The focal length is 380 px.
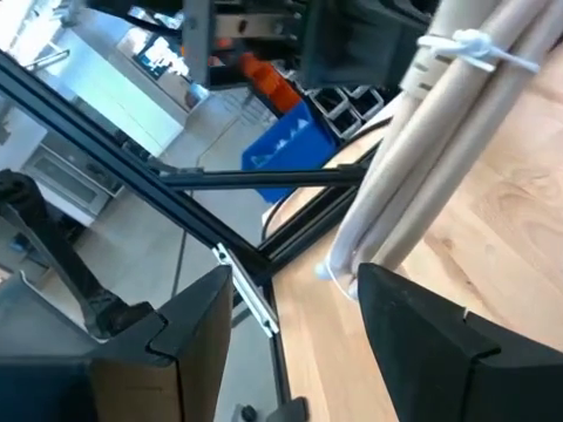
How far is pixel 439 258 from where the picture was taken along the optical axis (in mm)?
410

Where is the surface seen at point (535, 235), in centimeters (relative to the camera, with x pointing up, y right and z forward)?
(-2.2, 22.8, 35.2)

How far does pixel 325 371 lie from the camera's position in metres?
0.422

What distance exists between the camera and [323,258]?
550mm

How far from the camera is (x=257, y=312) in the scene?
0.533 meters

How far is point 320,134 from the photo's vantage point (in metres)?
2.130

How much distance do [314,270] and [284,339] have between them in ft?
0.348

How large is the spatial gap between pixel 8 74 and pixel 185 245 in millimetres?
3126

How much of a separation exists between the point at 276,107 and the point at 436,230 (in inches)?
89.86

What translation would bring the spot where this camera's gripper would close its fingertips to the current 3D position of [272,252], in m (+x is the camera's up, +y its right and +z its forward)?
(-0.049, -0.019, 0.513)

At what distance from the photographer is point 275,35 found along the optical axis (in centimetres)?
18.9

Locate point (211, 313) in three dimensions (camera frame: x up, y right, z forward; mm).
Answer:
(-21, -14, 76)

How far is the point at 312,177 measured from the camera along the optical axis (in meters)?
0.534

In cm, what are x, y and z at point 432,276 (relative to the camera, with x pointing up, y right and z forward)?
(-6.8, 15.5, 40.1)

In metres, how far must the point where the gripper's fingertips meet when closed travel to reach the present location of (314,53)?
0.130

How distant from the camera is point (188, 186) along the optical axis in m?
0.512

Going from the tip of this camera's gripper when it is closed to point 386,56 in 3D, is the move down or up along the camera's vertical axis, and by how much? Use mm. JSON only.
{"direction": "up", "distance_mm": 94}

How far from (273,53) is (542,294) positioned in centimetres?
28.7

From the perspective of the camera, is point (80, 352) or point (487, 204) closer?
point (487, 204)

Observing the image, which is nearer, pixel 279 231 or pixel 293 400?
pixel 293 400

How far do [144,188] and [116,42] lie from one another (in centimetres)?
491.1

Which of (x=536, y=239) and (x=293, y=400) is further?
(x=293, y=400)

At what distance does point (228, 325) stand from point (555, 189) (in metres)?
0.386

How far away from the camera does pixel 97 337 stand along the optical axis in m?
0.627

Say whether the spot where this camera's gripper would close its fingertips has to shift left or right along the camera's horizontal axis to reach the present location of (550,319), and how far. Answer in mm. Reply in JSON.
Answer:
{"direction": "right", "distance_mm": 203}

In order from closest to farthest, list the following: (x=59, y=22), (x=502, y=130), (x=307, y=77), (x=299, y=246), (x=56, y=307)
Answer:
(x=307, y=77), (x=502, y=130), (x=299, y=246), (x=56, y=307), (x=59, y=22)

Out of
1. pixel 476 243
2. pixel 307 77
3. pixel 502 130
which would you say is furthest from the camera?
pixel 502 130
